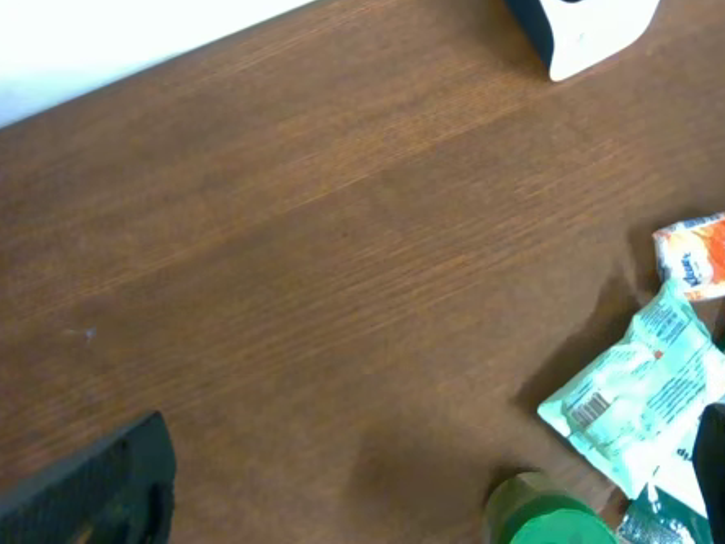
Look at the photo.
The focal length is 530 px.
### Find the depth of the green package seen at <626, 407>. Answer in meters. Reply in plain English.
The depth of the green package seen at <626, 407> is 0.340 meters.

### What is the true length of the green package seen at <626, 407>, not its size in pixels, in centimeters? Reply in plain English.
The actual length of the green package seen at <626, 407> is close to 11.3 centimeters.

